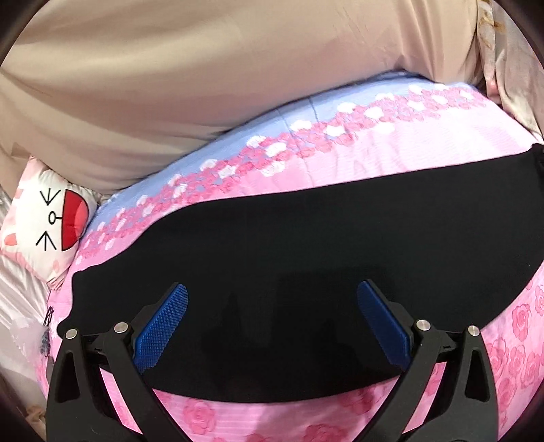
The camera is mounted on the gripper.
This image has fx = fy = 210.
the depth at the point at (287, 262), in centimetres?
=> 18.2
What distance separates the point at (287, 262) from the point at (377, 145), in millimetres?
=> 207
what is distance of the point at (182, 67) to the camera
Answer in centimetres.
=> 24.5
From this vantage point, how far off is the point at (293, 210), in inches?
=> 8.5
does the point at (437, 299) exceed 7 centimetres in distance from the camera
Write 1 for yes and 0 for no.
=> 1
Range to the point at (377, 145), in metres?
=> 0.250
